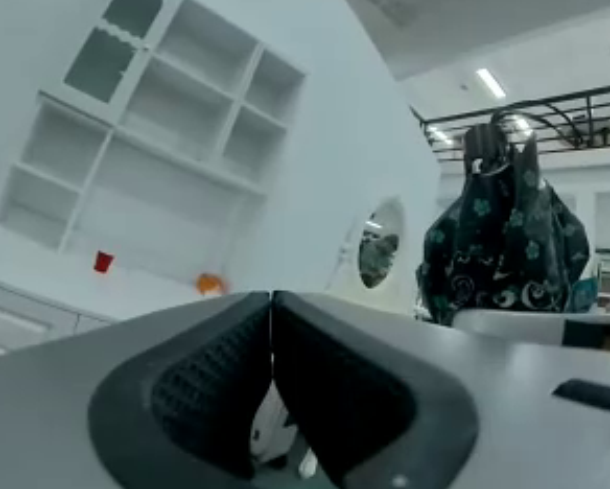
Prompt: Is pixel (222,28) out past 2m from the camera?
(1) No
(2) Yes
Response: (1)

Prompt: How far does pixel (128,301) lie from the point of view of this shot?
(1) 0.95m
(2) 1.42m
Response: (1)

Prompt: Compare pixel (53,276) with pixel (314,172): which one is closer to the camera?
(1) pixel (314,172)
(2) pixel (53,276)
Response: (2)

